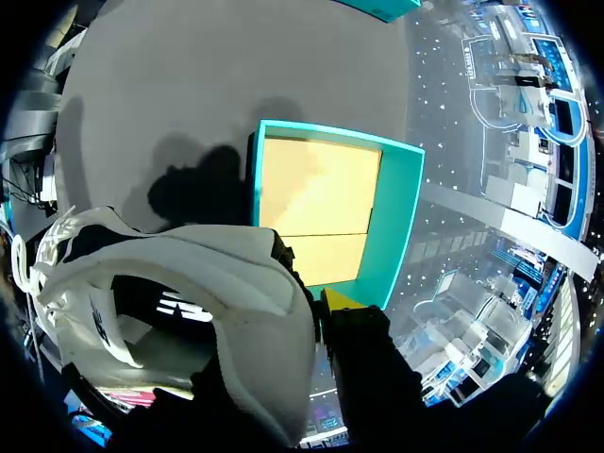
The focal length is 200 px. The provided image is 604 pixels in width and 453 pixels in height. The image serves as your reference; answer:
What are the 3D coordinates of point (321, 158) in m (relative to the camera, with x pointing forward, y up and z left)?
(0.405, 0.124, -0.031)

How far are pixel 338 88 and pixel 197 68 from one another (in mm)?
301

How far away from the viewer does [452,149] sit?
1.712 ft

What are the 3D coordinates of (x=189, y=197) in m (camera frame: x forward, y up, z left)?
(0.353, 0.040, 0.235)

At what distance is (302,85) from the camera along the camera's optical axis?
0.347m

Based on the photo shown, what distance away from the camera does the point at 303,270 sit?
0.479 meters

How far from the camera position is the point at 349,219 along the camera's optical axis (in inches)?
18.53

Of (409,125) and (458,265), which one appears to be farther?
(458,265)

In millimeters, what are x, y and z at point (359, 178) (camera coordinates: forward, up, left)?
(445, 89, -121)

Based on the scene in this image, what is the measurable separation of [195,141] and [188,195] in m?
0.110

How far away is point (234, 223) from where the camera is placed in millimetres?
397

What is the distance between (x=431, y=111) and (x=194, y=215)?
0.688 metres

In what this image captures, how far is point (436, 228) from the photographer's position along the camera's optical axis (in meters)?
0.605

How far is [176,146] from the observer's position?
313 mm

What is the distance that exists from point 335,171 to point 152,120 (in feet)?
1.341

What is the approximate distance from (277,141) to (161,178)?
25.0 centimetres

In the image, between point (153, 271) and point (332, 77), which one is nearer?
point (153, 271)

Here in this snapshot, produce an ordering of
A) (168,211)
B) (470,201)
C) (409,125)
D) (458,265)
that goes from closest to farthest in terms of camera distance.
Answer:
1. (168,211)
2. (409,125)
3. (470,201)
4. (458,265)

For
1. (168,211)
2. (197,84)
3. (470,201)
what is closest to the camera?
(197,84)

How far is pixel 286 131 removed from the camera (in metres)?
0.296

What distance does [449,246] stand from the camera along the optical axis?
0.677 metres

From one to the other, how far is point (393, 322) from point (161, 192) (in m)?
0.921
